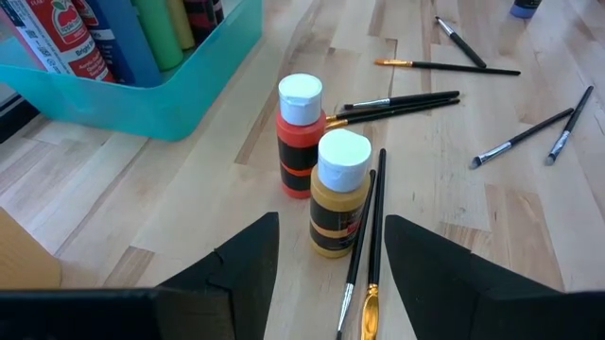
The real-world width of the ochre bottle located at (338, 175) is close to 3 cm.
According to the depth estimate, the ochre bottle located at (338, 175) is 16 cm from the camera.
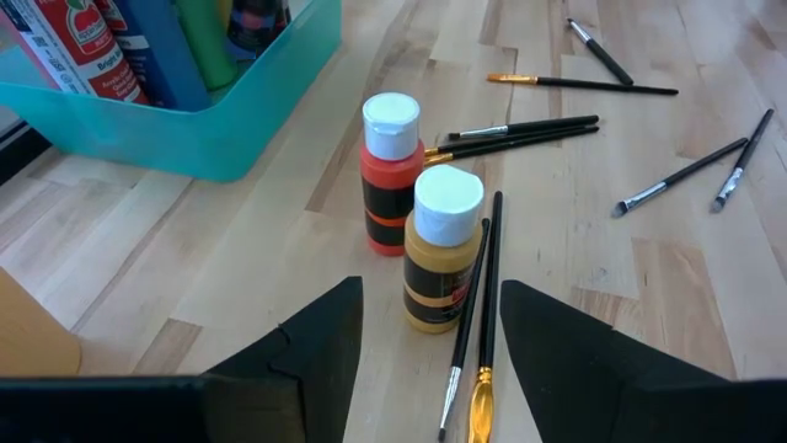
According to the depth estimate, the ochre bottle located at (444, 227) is 16 cm from the camera.
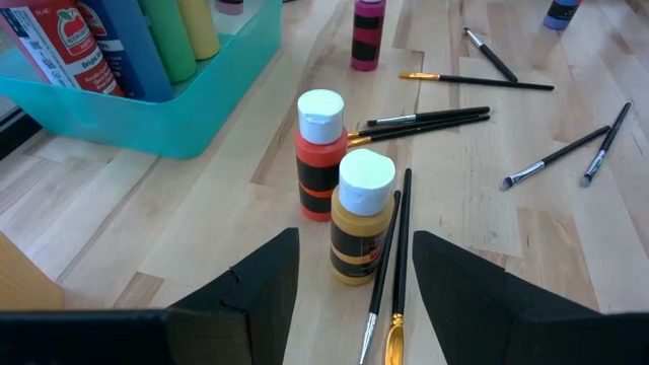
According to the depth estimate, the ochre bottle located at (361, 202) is 16 cm from the camera.
